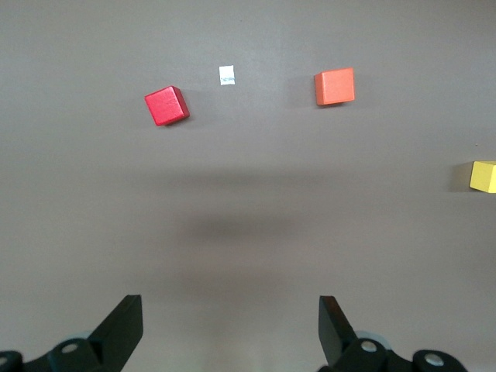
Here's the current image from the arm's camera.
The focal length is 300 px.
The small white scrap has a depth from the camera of 50.4 cm.
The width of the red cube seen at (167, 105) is 5.7 cm.
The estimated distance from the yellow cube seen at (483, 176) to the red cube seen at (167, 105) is 55.9 cm.
